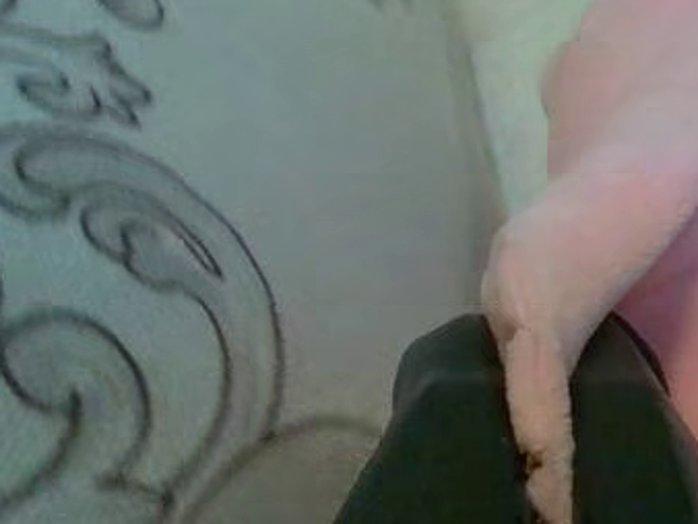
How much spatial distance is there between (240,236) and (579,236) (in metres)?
0.099

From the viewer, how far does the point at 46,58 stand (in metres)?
0.169

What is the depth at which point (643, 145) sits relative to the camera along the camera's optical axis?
0.298 feet

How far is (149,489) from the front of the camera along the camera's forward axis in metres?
0.120

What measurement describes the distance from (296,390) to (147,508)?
4.0 centimetres

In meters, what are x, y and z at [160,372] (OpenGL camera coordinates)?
(-0.029, -0.017, -0.134)

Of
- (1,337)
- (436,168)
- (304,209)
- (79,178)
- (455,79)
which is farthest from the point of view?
(455,79)

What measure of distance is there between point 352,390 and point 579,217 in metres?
0.086

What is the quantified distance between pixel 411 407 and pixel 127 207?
9.7 cm

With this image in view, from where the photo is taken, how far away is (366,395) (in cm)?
16.5

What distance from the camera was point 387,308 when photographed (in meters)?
0.193

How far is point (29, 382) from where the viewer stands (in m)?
0.119

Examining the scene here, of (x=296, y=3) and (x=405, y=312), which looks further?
(x=296, y=3)

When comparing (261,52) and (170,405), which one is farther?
(261,52)

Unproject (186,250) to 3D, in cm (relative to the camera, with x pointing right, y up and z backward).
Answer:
(-2.9, 0.2, -15.7)

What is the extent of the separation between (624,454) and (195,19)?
18.7 centimetres

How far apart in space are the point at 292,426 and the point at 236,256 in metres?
0.038

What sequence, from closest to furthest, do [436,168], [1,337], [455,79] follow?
[1,337]
[436,168]
[455,79]

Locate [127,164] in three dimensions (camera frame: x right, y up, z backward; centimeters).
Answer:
(-4.1, 1.8, -16.4)

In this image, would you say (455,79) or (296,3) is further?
(455,79)

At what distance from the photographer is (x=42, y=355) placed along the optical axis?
123mm

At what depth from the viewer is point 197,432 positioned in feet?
0.430

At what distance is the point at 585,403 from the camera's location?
0.227 ft
